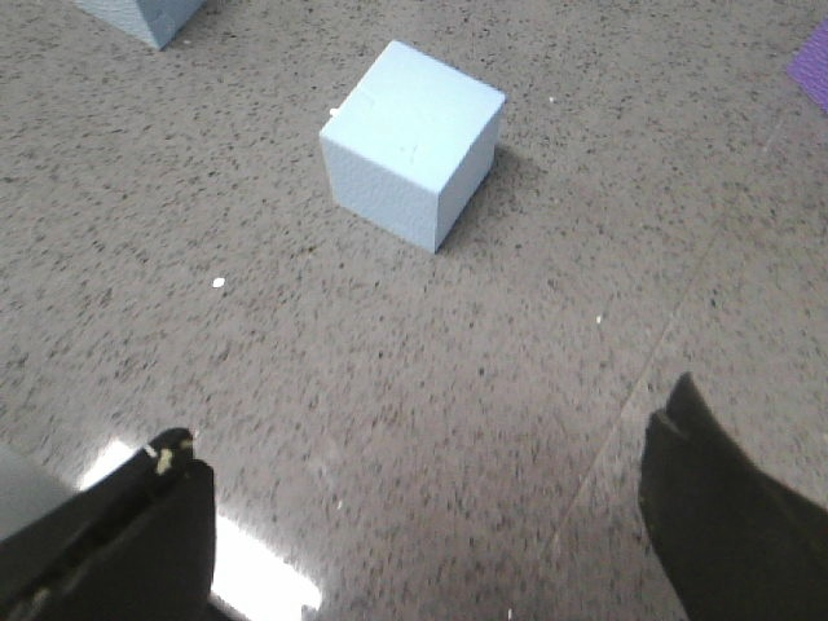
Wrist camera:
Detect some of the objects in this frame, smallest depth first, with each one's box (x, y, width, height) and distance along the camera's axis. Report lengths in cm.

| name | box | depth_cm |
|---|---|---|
| light blue cube | [320, 41, 185, 211] | 26.8 |
| purple object | [788, 18, 40, 93] | 34.6 |

